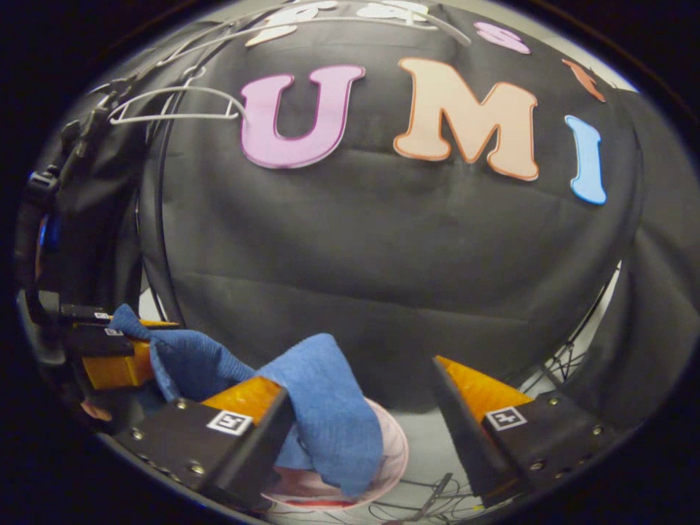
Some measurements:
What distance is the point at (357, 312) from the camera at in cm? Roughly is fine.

51 cm

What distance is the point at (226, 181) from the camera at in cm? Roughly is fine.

45 cm

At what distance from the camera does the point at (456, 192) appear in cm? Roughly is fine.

39 cm

